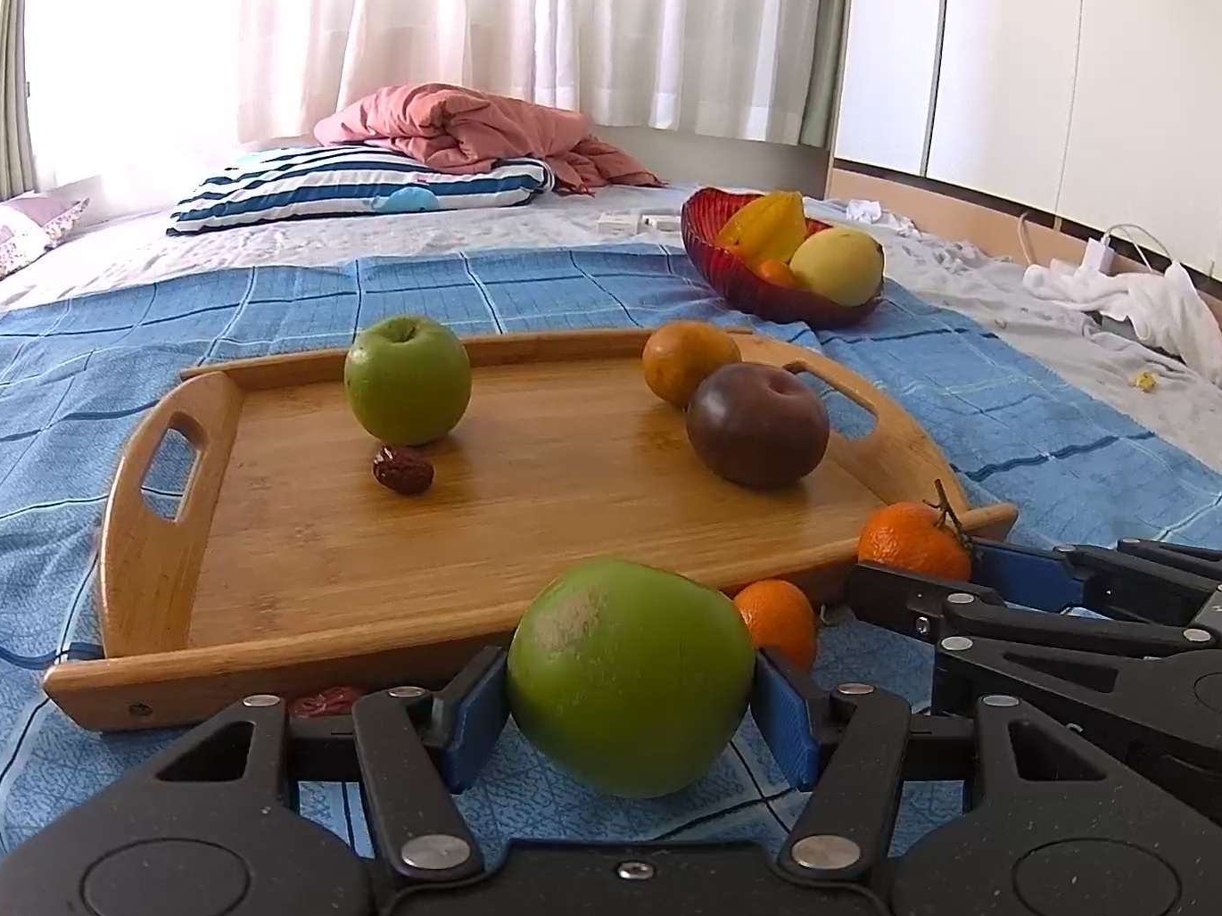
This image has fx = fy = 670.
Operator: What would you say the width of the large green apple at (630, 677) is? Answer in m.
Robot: around 0.051 meters
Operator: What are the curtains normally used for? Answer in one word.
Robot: Shading
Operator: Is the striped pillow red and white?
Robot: No, it's dark blue and white.
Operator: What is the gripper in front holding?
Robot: It is holding a round green fruit between its blue-padded fingers.
